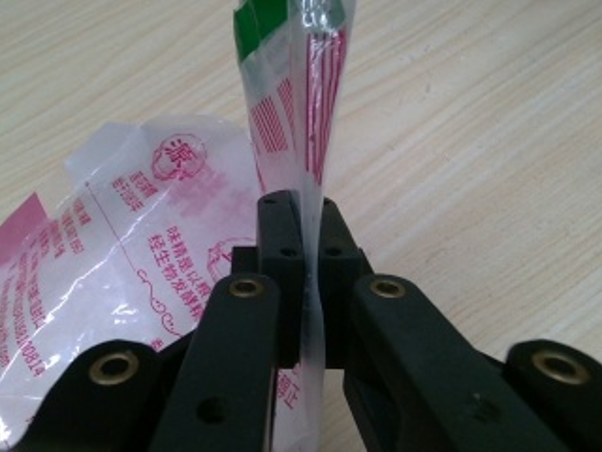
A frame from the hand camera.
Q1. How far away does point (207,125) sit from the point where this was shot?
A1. 18.1 cm.

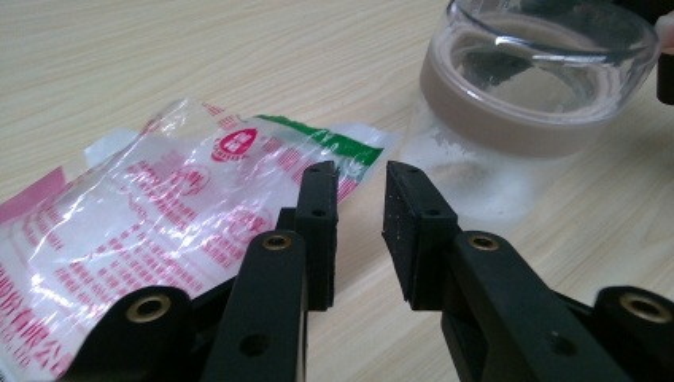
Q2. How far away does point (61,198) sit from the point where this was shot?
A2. 15.4 cm.

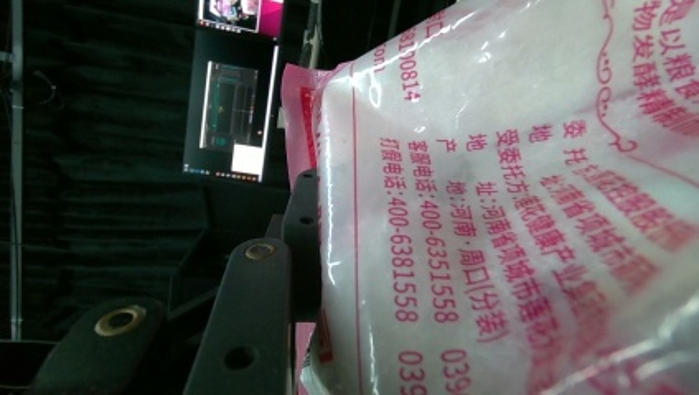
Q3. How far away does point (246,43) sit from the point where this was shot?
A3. 191.7 cm.

